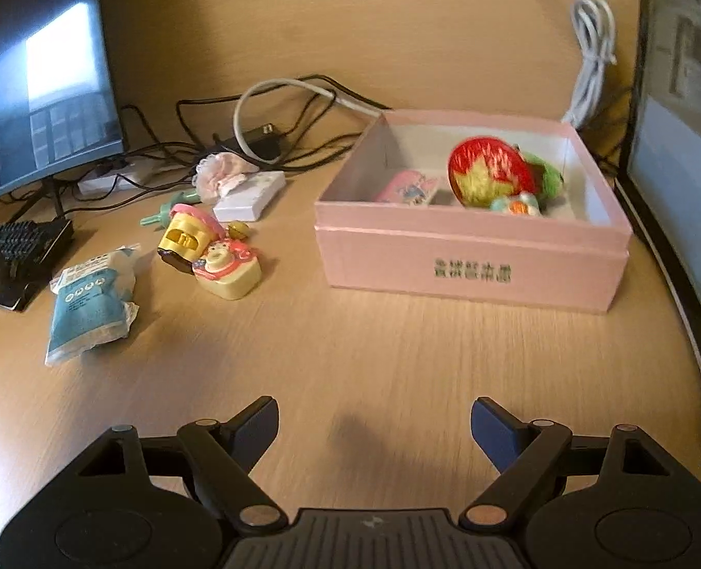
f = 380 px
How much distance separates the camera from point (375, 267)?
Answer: approximately 25.6 cm
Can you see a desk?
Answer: yep
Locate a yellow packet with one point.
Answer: This image doesn't seem to have a yellow packet in it.
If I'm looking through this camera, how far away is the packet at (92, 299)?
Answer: approximately 25.1 cm
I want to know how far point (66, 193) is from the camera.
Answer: approximately 57.4 cm
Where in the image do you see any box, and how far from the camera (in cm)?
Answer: (471, 268), 23.5 cm
